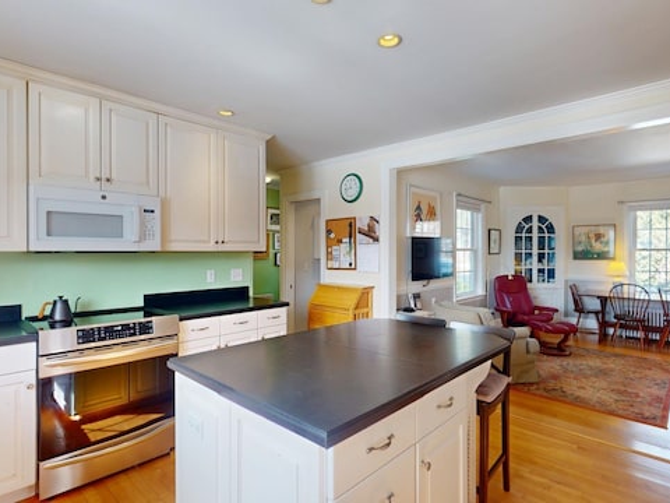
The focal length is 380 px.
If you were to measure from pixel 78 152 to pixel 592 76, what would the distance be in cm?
325

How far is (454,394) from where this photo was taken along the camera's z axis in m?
1.58

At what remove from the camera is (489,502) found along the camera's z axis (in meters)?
2.08

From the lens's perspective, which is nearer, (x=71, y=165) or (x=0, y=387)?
(x=0, y=387)

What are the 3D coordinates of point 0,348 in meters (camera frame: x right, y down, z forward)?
(-1.73, 0.50, 1.96)

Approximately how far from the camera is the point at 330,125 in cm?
325

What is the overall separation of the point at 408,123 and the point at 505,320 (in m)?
3.71

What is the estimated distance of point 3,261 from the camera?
2.41m

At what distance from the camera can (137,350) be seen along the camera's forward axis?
236 cm

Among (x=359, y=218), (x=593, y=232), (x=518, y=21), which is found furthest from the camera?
(x=593, y=232)

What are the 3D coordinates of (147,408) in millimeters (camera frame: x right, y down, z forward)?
(-1216, 1017, 2455)

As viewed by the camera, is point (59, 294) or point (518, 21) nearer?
point (518, 21)

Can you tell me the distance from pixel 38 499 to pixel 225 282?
1917 mm

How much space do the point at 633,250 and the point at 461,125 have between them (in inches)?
189

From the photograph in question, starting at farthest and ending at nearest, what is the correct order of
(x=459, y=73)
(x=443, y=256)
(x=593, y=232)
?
(x=593, y=232) → (x=443, y=256) → (x=459, y=73)

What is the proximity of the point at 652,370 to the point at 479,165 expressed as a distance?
10.1 feet

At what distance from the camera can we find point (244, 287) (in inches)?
145

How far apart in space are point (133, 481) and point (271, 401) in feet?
5.65

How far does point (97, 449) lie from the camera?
223 cm

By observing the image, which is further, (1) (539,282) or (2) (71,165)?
(1) (539,282)

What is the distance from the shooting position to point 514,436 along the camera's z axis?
282 cm

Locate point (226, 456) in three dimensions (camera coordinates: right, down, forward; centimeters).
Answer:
(-39, 73, 136)

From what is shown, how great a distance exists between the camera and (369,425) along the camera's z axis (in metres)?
1.12
